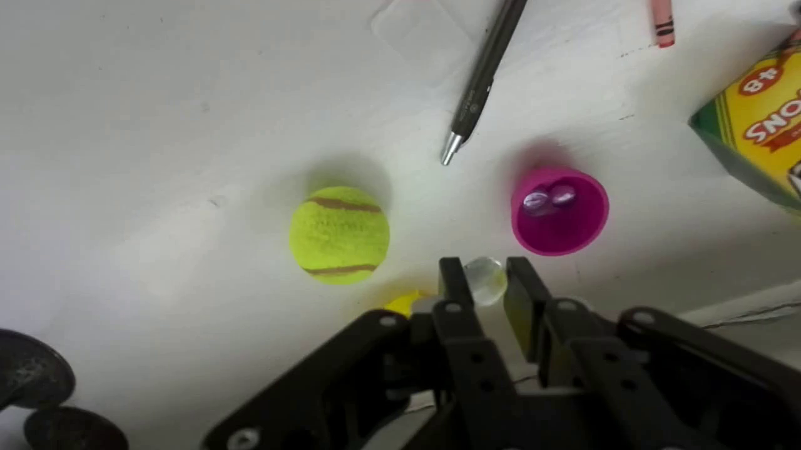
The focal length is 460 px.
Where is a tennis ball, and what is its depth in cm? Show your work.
Location: (340, 225)
Opposite edges: (290, 235), (388, 235)
Apparent size = 388 - 290 = 98 px
Actual size ~ 5.9 cm
Distance = focal length * actual size / apparent size = 460 * 5.9 / 98 = 27.7 cm
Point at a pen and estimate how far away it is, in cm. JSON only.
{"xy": [477, 94], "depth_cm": 27.0}
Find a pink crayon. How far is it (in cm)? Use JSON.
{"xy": [668, 41], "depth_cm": 25.8}
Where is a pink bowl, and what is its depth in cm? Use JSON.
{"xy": [554, 235], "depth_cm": 30.3}
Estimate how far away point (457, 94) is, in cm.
27.9
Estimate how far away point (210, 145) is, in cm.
29.6
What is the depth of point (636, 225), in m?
0.324
